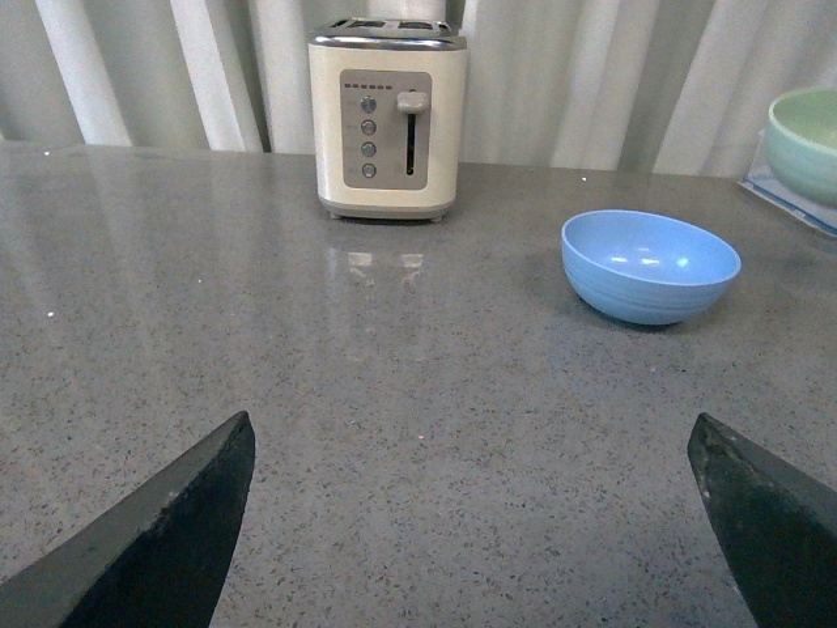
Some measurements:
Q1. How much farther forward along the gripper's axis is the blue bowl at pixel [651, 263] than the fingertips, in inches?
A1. 13.4 inches

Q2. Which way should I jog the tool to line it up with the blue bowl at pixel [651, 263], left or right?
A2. right

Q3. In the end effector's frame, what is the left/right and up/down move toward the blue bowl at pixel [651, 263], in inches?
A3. right 7.7 inches, down 4.5 inches

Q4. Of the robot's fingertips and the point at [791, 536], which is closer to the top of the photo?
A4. the robot's fingertips

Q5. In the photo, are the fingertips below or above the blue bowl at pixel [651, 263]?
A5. below

